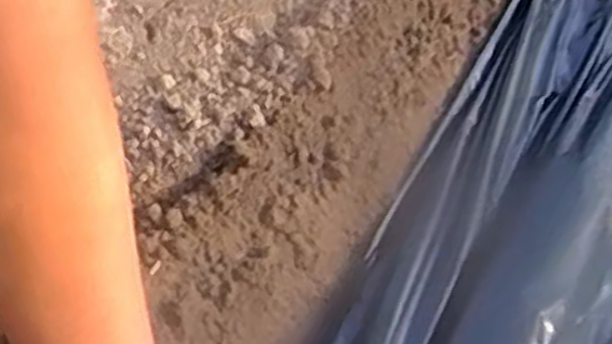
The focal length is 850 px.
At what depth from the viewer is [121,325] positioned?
339 millimetres

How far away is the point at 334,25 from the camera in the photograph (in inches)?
25.03

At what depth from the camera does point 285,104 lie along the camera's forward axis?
580mm

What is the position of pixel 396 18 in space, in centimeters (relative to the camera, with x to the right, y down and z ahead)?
(7.0, -11.9, 67.7)

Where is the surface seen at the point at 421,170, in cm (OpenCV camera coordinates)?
(8.5, 0.0, 63.1)

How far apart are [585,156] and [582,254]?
0.089 metres

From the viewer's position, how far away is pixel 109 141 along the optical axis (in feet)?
1.036

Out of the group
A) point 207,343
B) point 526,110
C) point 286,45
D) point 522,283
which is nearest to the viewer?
point 207,343

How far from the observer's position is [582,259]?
1.905ft

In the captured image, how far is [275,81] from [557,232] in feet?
0.719

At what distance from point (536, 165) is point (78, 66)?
43.2 centimetres

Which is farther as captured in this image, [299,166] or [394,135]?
[394,135]

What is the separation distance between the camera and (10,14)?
0.269 metres

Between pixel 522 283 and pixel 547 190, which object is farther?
pixel 547 190

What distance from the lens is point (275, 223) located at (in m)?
0.539

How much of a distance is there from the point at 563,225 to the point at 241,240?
8.98 inches

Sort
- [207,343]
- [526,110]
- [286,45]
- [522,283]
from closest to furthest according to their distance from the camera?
1. [207,343]
2. [522,283]
3. [286,45]
4. [526,110]

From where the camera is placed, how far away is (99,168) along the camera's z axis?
310mm

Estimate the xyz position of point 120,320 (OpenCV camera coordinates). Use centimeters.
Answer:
(-7.6, 6.0, 33.8)

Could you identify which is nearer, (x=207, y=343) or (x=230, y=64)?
(x=207, y=343)

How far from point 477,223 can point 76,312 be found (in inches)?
13.47

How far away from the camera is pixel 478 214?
23.77 inches

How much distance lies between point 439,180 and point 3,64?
0.405 metres
